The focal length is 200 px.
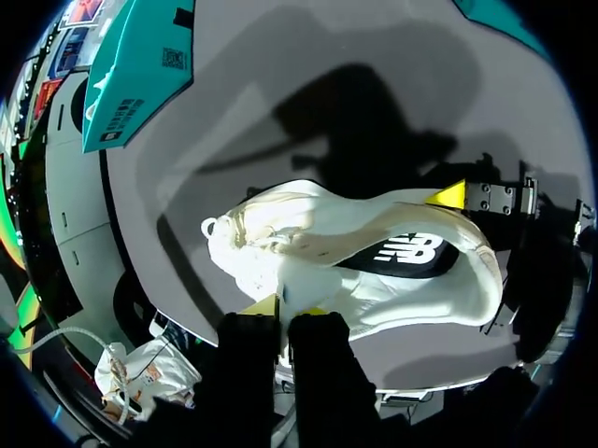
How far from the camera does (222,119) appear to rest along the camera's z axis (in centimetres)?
22.4

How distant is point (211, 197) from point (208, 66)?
206 millimetres

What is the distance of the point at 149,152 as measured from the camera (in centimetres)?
32.0

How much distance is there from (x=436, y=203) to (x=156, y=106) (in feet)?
1.464

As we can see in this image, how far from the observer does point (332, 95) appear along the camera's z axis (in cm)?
16.4

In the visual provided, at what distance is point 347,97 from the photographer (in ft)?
0.522

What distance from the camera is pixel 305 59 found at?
15.8 centimetres

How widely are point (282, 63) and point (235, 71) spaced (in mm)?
69

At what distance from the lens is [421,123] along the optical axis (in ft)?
0.452

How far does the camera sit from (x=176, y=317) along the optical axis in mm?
557

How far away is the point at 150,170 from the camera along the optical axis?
33.4cm

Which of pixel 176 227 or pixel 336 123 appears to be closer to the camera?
pixel 336 123

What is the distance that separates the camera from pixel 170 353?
0.787 metres

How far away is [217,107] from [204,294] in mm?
363

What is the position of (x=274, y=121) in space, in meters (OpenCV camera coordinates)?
(-0.020, -0.113, 0.199)

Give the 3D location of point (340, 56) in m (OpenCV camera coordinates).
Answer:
(0.049, -0.170, 0.143)

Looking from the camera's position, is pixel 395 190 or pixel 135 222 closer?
pixel 395 190

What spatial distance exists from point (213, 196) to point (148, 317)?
2593mm

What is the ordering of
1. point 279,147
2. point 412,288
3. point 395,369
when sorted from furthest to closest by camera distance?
point 395,369
point 279,147
point 412,288

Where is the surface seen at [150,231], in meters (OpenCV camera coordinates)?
(-0.364, 0.022, 0.414)

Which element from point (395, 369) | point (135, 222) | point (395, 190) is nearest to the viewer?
point (395, 190)

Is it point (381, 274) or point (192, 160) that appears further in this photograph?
point (192, 160)

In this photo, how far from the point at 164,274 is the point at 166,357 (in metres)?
0.777
